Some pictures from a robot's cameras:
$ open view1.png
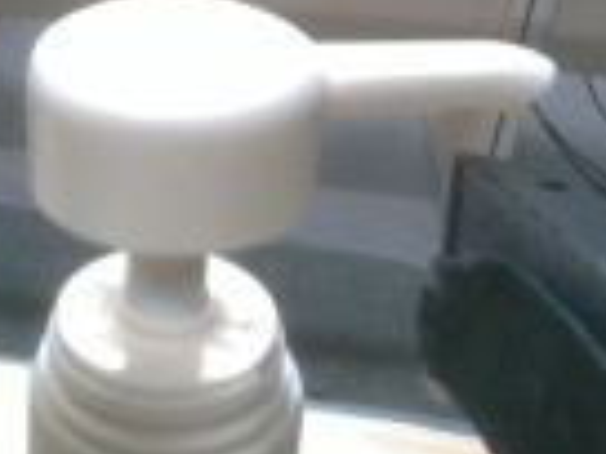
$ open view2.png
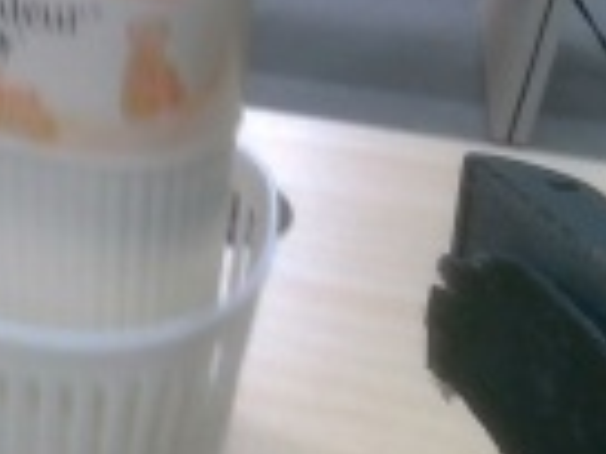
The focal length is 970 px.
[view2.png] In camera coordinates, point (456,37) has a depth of 208.1 cm.
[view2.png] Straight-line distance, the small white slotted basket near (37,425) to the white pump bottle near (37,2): 9.6 cm.
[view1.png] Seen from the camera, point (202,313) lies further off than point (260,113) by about 3.7 cm.
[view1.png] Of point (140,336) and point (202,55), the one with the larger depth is point (140,336).
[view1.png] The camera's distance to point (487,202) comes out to 9.9 cm.
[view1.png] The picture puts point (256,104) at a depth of 7.8 cm.
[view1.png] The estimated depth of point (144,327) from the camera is 11.4 cm.
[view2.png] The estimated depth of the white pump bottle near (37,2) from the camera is 17.8 cm.
